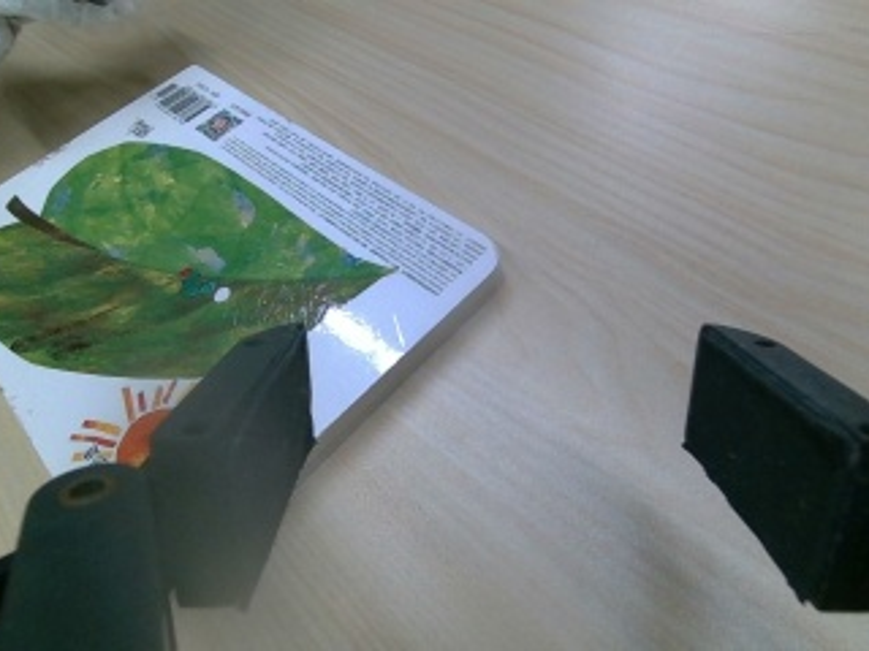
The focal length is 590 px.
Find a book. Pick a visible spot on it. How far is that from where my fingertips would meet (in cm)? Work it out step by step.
Where the fingertips would meet: pixel (493, 370), depth ≈ 11.2 cm
Book: pixel (196, 229), depth ≈ 19.3 cm
Ahead = object depth − fingertip depth = 19.3 − 11.2 = 8.1 cm
Right of the fingertips ≈ -9.1 cm
Down from the fingertips ≈ -4.0 cm
Distance = √(ahead² + right² + down²) = √(8.1² + (-9.1)² + (-4.0)²) = 12.8 cm
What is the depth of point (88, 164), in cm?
22.3
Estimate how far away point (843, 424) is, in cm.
6.9
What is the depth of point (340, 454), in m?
0.15
